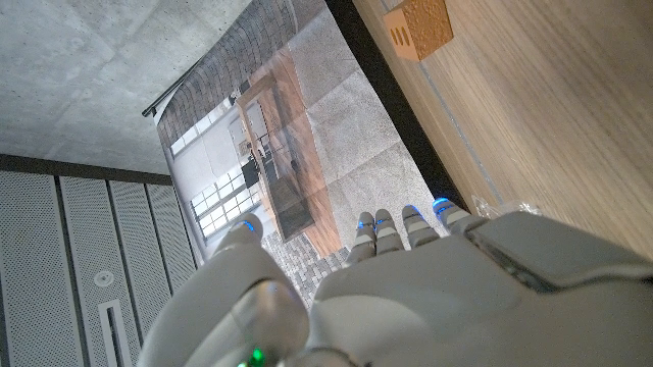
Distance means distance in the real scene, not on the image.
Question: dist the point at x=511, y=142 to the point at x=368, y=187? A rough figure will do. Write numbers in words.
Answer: thirty-nine centimetres

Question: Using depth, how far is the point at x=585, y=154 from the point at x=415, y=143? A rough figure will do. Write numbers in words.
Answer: forty-six centimetres

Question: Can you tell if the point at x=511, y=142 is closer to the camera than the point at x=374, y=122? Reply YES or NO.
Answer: YES

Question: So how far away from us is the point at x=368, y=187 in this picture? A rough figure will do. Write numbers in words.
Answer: sixty-one centimetres

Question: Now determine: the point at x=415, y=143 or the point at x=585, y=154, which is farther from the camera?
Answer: the point at x=415, y=143

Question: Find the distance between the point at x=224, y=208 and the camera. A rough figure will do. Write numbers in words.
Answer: seventy-eight centimetres

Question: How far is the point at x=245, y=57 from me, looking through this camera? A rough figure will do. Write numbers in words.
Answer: eighty centimetres

